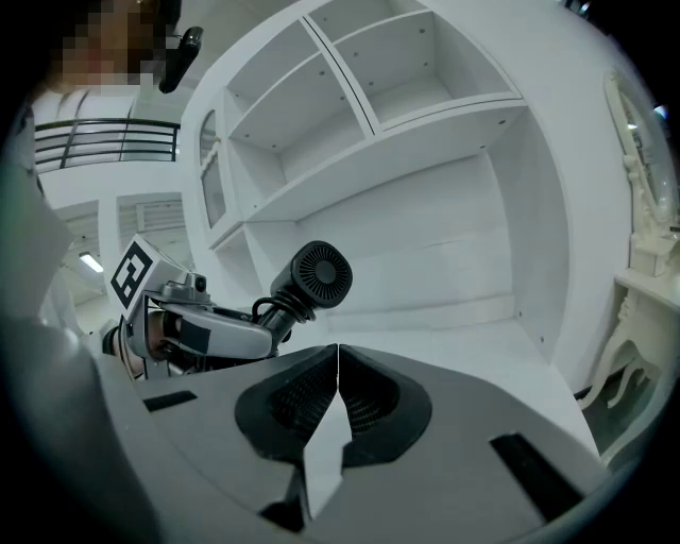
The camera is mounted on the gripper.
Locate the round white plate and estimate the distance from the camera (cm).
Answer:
I can't see the round white plate here.
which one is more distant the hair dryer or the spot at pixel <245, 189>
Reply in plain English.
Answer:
Probably the spot at pixel <245, 189>.
